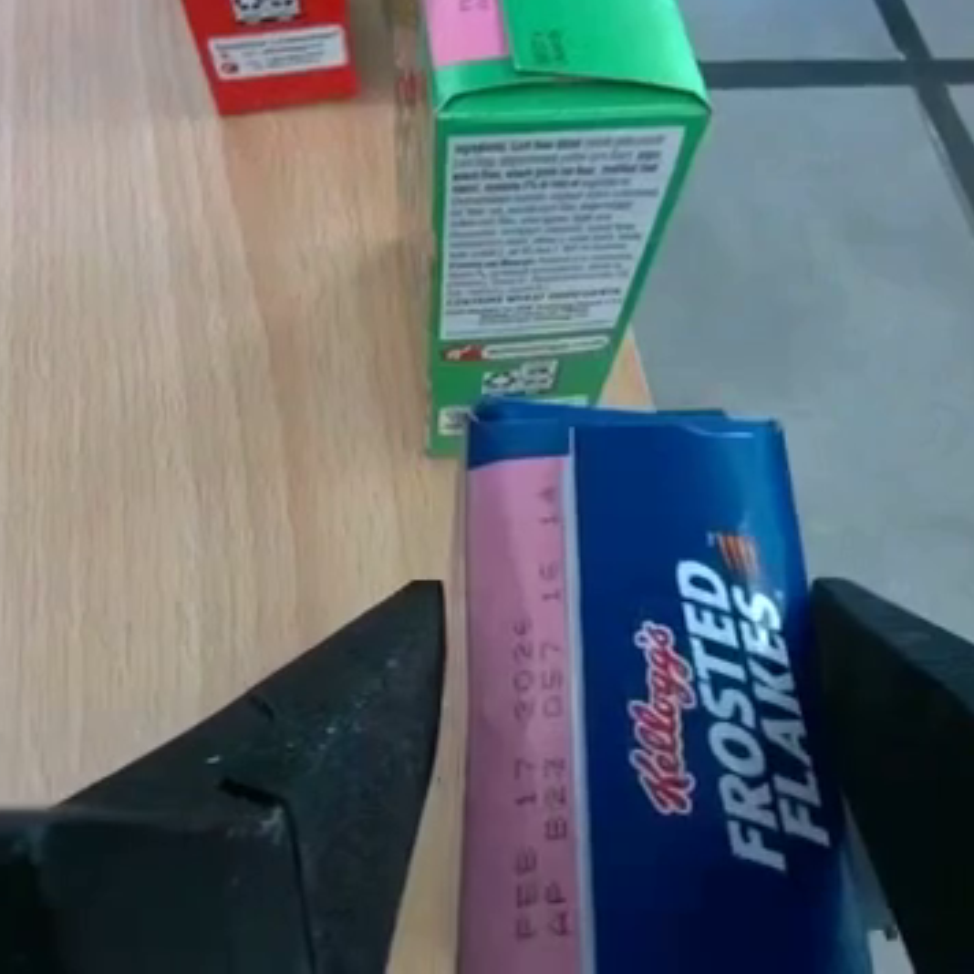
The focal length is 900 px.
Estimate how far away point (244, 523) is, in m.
0.221
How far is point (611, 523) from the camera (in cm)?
10.1
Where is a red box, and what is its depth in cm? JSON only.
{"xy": [244, 34], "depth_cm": 24.5}
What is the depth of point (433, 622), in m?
0.096
